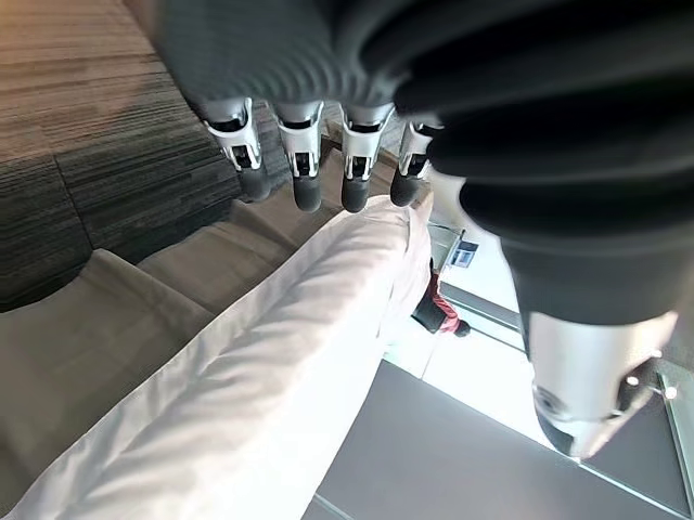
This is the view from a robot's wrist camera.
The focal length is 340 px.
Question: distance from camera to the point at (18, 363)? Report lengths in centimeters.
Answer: I'd say 37.9 centimeters.

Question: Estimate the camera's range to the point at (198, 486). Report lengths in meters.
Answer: 0.357 meters or so.

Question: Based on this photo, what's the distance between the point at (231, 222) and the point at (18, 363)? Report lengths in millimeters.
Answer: Roughly 366 millimeters in a straight line.

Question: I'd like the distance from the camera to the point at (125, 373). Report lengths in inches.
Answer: 16.1 inches or so.

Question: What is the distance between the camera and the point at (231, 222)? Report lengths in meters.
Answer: Close to 0.648 meters.

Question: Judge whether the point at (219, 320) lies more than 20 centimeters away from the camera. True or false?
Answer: true

